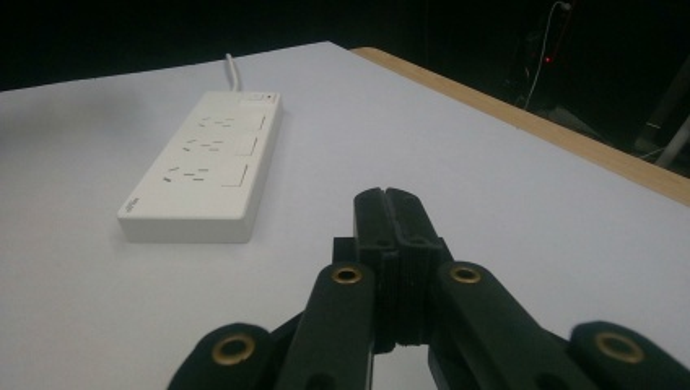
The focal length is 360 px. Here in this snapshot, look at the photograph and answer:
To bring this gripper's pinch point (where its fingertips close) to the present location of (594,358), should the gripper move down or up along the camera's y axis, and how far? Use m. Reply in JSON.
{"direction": "down", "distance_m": 0.018}

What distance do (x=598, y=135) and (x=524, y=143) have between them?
167.1 cm

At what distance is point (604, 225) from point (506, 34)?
4.767 feet

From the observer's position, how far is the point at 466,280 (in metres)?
0.07

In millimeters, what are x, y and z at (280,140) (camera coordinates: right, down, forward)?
(-67, -57, 372)

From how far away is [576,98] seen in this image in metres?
1.78

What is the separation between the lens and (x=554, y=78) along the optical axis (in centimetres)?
186.5

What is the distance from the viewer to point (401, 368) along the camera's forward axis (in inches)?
7.39

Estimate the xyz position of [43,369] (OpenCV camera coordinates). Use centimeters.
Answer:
(-15.4, 9.0, 18.0)

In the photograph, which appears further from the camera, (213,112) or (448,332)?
(213,112)

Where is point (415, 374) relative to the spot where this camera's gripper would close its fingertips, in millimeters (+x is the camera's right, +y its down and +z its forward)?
(29, 88, 72)

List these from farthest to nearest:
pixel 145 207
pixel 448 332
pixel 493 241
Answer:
1. pixel 493 241
2. pixel 145 207
3. pixel 448 332

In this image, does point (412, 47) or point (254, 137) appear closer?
point (254, 137)

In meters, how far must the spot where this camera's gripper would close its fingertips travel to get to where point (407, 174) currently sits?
0.23

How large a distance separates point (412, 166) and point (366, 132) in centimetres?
7.8

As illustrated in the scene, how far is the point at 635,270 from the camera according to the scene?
0.25 m

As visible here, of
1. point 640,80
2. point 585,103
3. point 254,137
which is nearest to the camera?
point 254,137

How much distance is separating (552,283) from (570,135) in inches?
11.29

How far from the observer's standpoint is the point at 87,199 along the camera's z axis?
287mm

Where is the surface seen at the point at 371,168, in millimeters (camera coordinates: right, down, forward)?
(26, -25, 338)

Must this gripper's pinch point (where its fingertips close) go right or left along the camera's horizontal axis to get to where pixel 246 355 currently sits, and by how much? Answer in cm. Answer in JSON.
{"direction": "left", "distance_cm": 2.4}

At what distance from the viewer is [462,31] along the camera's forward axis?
1.51m

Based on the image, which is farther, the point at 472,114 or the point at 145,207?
the point at 472,114

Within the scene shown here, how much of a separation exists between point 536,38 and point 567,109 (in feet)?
1.38

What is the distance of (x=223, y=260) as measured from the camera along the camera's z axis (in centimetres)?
24.2

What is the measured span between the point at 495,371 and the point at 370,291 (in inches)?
1.00

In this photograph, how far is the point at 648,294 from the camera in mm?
232
